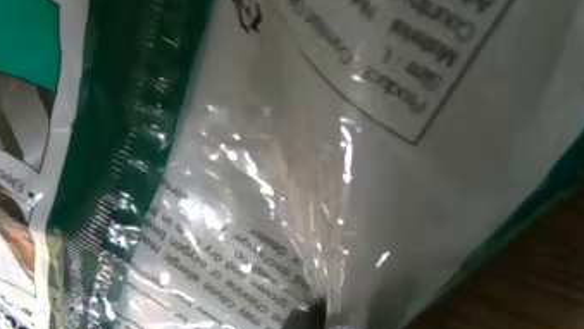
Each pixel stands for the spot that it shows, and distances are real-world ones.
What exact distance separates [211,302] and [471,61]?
0.07m

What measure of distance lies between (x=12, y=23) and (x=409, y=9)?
0.08 meters

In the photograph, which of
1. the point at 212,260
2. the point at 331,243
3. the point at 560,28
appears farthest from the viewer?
the point at 212,260

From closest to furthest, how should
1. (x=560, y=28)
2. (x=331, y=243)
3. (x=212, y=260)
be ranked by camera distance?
(x=560, y=28) < (x=331, y=243) < (x=212, y=260)

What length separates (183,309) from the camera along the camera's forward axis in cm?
11.3

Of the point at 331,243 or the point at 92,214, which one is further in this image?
the point at 92,214

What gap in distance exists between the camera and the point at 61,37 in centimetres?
10.1

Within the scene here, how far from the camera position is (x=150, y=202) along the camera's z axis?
106 millimetres

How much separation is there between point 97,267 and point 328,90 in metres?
0.08

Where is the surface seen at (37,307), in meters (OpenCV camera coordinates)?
(-0.064, 0.036, 0.148)

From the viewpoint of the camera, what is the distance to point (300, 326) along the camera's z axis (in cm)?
8.5

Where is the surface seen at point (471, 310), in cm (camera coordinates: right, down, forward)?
(2.7, 2.2, 8.4)

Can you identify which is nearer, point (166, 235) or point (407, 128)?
point (407, 128)

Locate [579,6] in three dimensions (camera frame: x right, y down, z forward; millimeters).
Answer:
(30, -17, 55)

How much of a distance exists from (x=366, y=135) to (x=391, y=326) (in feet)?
0.10

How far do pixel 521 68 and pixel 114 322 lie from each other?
0.11 meters

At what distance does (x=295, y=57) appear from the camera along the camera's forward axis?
0.247 ft

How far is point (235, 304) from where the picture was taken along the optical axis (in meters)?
0.10

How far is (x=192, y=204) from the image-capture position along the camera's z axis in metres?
0.10

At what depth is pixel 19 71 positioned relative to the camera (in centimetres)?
11.0

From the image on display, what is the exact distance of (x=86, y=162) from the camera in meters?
0.11

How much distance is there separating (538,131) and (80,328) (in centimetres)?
11.8
